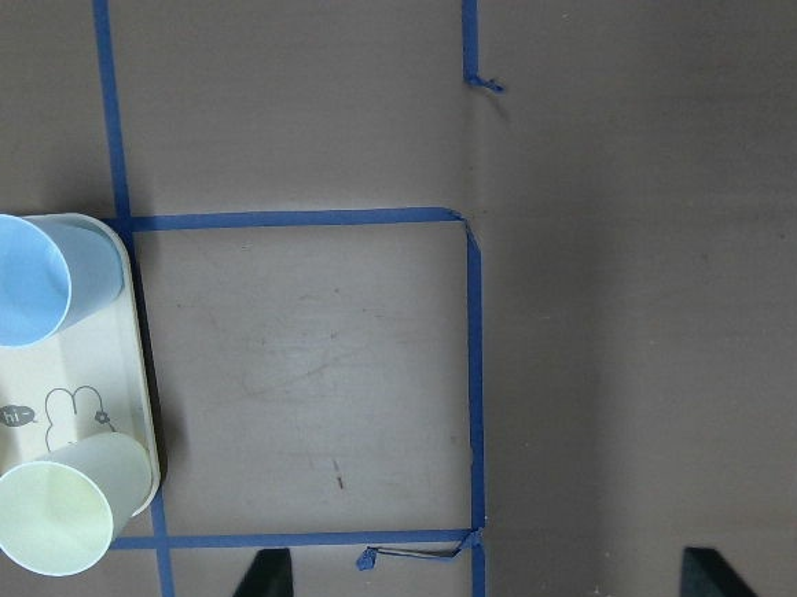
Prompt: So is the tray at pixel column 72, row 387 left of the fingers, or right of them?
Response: I'd say left.

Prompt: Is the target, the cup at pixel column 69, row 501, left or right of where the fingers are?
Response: Looks like left.

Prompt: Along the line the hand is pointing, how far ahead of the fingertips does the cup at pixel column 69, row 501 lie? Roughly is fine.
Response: About 280 millimetres.

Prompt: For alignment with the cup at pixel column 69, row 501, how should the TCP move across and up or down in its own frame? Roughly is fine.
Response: Shift 280 millimetres left and 96 millimetres down.

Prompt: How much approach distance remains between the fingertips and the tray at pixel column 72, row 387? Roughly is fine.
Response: The tray at pixel column 72, row 387 is 299 millimetres ahead.

